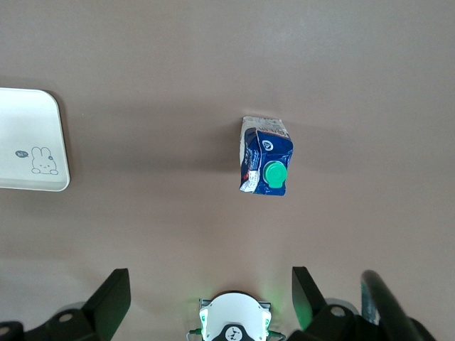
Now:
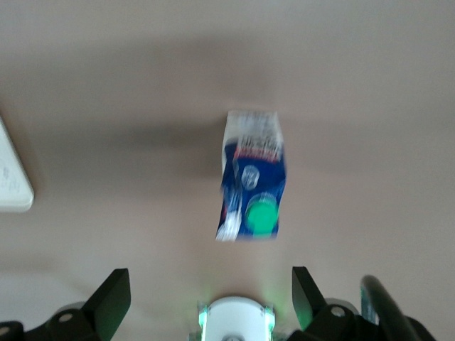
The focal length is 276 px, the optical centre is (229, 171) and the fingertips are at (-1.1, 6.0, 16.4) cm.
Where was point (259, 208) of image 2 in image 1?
[273, 168]
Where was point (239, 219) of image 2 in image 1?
[258, 176]
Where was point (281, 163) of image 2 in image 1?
[289, 140]
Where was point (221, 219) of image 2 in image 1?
[243, 179]
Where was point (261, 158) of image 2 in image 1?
[275, 134]
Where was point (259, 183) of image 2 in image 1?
[274, 149]
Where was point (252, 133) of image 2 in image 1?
[264, 126]
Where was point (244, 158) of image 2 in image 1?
[262, 132]
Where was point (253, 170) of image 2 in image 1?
[269, 141]
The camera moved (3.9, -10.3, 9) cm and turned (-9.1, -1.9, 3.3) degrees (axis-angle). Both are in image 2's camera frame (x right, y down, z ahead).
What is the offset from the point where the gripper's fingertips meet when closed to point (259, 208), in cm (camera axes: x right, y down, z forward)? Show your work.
Same point in image 1: (273, 168)
Lens distortion: small
With the camera's turn undone = (273, 168) rotated by (9.1, 1.9, -3.3) degrees = (282, 121)
Parallax in y = 121 - 208 = -87 px
Pixels from centre = 121 - 171 = -50 px
Depth = (focal length × move down - pixels from centre × move ahead) / parallax = (276 × (-10.3) - (-50) × 9) / (-87) = (-2842.8 - (-450)) / (-87) = -2392.8 / (-87) = 27.5 cm
Right of the camera = (x - centre x) × depth / focal length = (259 - 229) × 27.5 / 276 = 3.0 cm
Down from the camera = (y - centre y) × depth / focal length = (208 - 171) × 27.5 / 276 = 3.7 cm
Offset = (right, down, depth) - fingertips = (3.0, 3.7, 27.5) - (-1.1, 6.0, 16.4) = (4.1, -2.3, 11.1) cm
Would closing now pinch that exact spot? no
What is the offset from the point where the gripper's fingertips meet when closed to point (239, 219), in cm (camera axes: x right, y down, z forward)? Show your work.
Same point in image 1: (258, 176)
Lens distortion: small
With the camera's turn undone = (258, 176) rotated by (9.1, 1.9, -3.3) degrees = (267, 130)
Parallax in y = 130 - 219 = -89 px
Pixels from centre = 130 - 171 = -41 px
Depth = (focal length × move down - pixels from centre × move ahead) / parallax = (276 × (-10.3) - (-41) × 9) / (-89) = (-2842.8 - (-369)) / (-89) = -2473.8 / (-89) = 27.8 cm
Right of the camera = (x - centre x) × depth / focal length = (239 - 229) × 27.8 / 276 = 1.0 cm
Down from the camera = (y - centre y) × depth / focal length = (219 - 171) × 27.8 / 276 = 4.8 cm
Offset = (right, down, depth) - fingertips = (1.0, 4.8, 27.8) - (-1.1, 6.0, 16.4) = (2.1, -1.2, 11.4) cm
Would closing now pinch that exact spot? no
